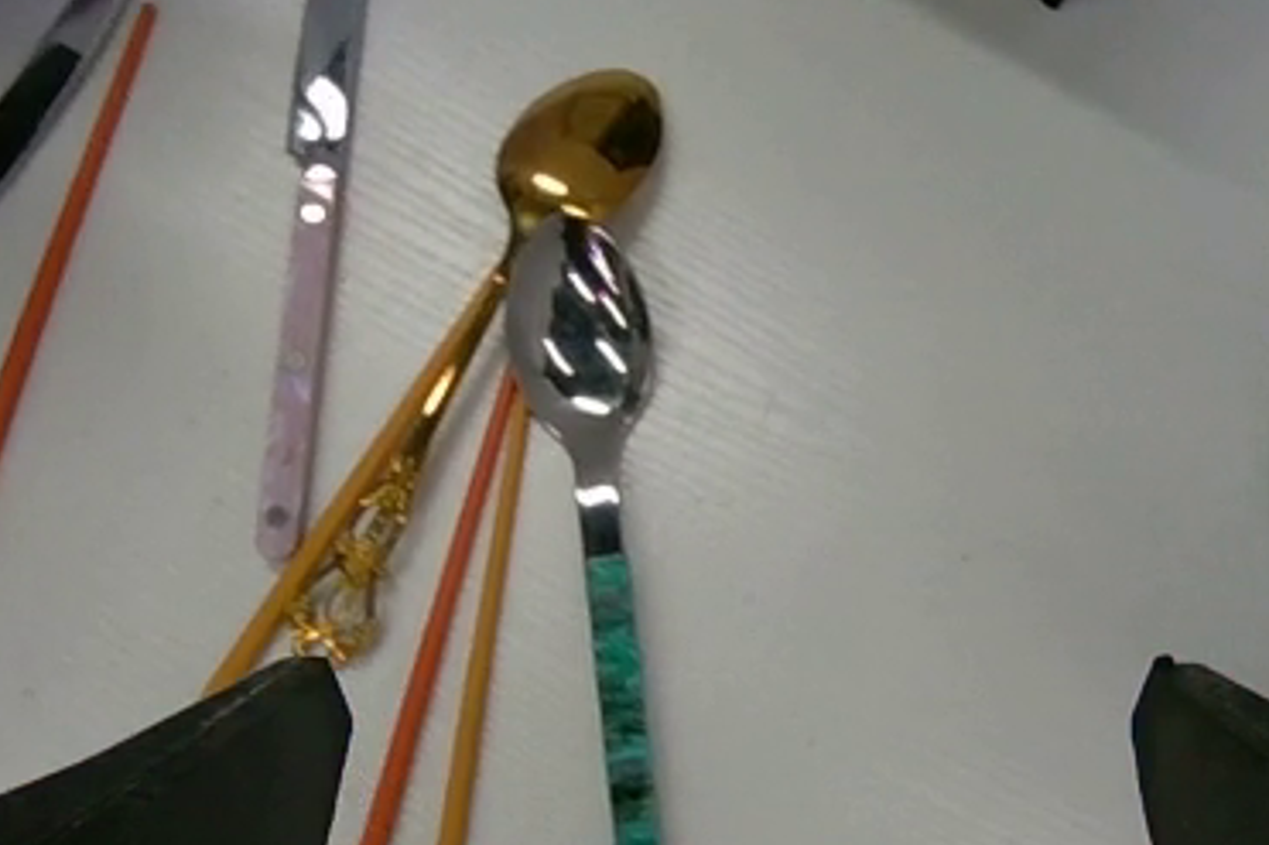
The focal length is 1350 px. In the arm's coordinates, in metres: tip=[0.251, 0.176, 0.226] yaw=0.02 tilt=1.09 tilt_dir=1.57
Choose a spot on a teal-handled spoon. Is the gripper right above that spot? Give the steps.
Teal-handled spoon: at (607, 586)
Where the gripper would land: (726, 769)
Gap right in the image ≈ -0.032 m
Gap up in the image ≈ 0.050 m
Image right, in the arm's axes = (cos(yaw), sin(yaw)) = (cos(0.02), sin(0.02)) = (1.000, 0.020)
Image up, in the arm's axes = (-sin(yaw), cos(yaw)) = (-0.020, 1.000)
Move = gap right × image right + gap up × image up = -0.032 × (1.000, 0.020) + 0.050 × (-0.020, 1.000) = (-0.033, 0.049) m
Goal = tip + move = (0.251, 0.176) + (-0.033, 0.049) = (0.218, 0.225) m
Distance to move = √((-0.033)² + 0.049²) = 0.059 m
Lined up (within 0.02 m)? 0.059 ≥ 0.02, so no
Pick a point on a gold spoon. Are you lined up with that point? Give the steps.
Gold spoon: at (545, 165)
Where the gripper would land: (726, 769)
Gap right in the image ≈ -0.052 m
Gap up in the image ≈ 0.172 m
Image right, in the arm's axes = (cos(yaw), sin(yaw)) = (cos(0.02), sin(0.02)) = (1.000, 0.020)
Image up, in the arm's axes = (-sin(yaw), cos(yaw)) = (-0.020, 1.000)
Move = gap right × image right + gap up × image up = -0.052 × (1.000, 0.020) + 0.172 × (-0.020, 1.000) = (-0.055, 0.171) m
Goal = tip + move = (0.251, 0.176) + (-0.055, 0.171) = (0.196, 0.347) m
Distance to move = √((-0.055)² + 0.171²) = 0.180 m
Lined up (within 0.02 m)? 0.180 ≥ 0.02, so no
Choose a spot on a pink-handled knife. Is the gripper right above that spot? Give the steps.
Pink-handled knife: at (312, 200)
Where the gripper would land: (726, 769)
Gap right in the image ≈ -0.123 m
Gap up in the image ≈ 0.167 m
Image right, in the arm's axes = (cos(yaw), sin(yaw)) = (cos(0.02), sin(0.02)) = (1.000, 0.020)
Image up, in the arm's axes = (-sin(yaw), cos(yaw)) = (-0.020, 1.000)
Move = gap right × image right + gap up × image up = -0.123 × (1.000, 0.020) + 0.167 × (-0.020, 1.000) = (-0.126, 0.165) m
Goal = tip + move = (0.251, 0.176) + (-0.126, 0.165) = (0.125, 0.341) m
Distance to move = √((-0.126)² + 0.165²) = 0.208 m
Lined up (within 0.02 m)? 0.208 ≥ 0.02, so no
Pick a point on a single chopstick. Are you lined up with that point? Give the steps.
Single chopstick: at (35, 302)
Where the gripper would land: (726, 769)
Gap right in the image ≈ -0.203 m
Gap up in the image ≈ 0.136 m
Image right, in the arm's axes = (cos(yaw), sin(yaw)) = (cos(0.02), sin(0.02)) = (1.000, 0.020)
Image up, in the arm's axes = (-sin(yaw), cos(yaw)) = (-0.020, 1.000)
Move = gap right × image right + gap up × image up = -0.203 × (1.000, 0.020) + 0.136 × (-0.020, 1.000) = (-0.206, 0.132) m
Goal = tip + move = (0.251, 0.176) + (-0.206, 0.132) = (0.045, 0.308) m
Distance to move = √((-0.206)² + 0.132²) = 0.245 m
Lined up (within 0.02 m)? 0.245 ≥ 0.02, so no
